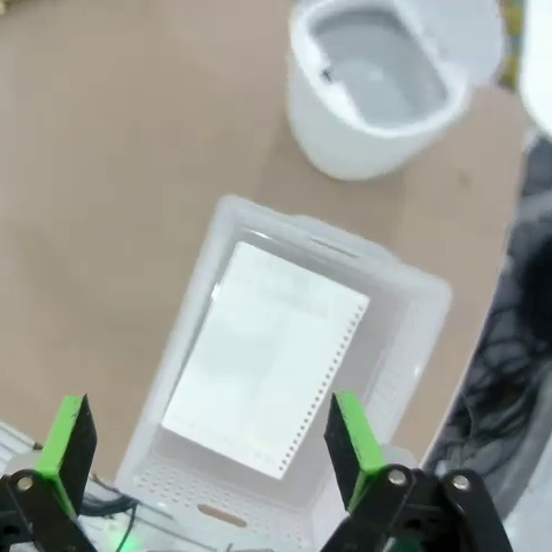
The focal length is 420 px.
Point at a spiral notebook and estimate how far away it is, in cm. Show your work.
Location: (277, 330)
Endpoints: (219, 454), (303, 268)
Span in the image = sqrt((303 - 219)^2 + (454 - 268)^2) = 204 px
True span ≈ 21.2 cm
Distance from the camera = focal length * true span / span in the image = 420 * 21.2 / 204 = 43.6 cm
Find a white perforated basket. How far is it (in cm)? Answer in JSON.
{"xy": [290, 512], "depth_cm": 41.1}
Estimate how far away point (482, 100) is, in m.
0.382
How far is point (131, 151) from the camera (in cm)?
42.5
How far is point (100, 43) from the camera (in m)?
0.427
